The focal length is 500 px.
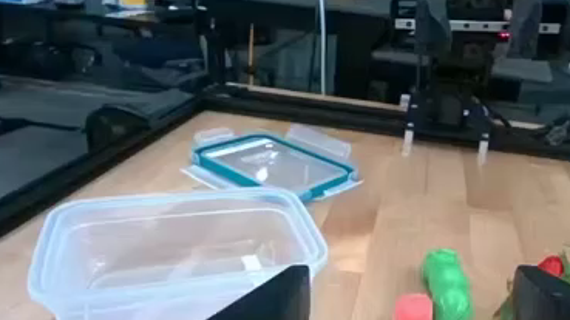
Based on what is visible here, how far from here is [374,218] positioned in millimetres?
481

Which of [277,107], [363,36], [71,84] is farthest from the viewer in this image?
[71,84]

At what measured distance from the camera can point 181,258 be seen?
0.41 meters

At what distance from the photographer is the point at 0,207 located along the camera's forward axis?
1.472ft

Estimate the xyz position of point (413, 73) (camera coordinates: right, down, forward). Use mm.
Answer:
(254, -170, 975)

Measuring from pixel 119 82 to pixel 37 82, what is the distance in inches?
29.65

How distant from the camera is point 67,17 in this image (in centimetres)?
217.0

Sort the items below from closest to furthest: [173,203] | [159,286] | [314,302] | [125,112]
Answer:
[159,286]
[314,302]
[173,203]
[125,112]

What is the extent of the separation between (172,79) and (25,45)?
4.330 feet

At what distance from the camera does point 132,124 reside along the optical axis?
647 millimetres

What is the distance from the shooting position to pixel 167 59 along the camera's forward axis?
307.2 cm

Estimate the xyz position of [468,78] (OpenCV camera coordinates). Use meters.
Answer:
(0.255, -0.114, 0.674)

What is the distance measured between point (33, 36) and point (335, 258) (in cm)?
383.2

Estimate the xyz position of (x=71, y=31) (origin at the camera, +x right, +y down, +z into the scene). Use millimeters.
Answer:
(-1331, -806, 3524)

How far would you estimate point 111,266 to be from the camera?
0.39m

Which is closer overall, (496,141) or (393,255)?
(393,255)

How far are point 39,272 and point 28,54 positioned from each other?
153.30 inches

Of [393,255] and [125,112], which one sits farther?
[125,112]

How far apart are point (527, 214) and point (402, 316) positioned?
266 millimetres

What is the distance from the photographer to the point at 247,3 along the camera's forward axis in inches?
42.91

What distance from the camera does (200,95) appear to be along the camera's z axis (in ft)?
2.59

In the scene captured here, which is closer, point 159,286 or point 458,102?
point 159,286

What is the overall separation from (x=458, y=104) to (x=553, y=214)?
0.23m
